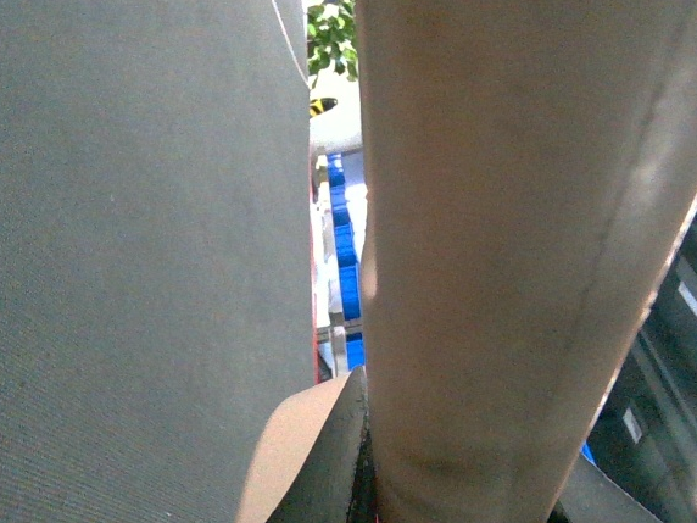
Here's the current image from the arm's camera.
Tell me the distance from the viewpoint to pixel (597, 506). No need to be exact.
64 mm
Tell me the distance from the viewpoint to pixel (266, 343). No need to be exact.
618 mm
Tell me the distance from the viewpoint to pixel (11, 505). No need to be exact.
234 mm
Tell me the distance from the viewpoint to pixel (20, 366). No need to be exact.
255 mm
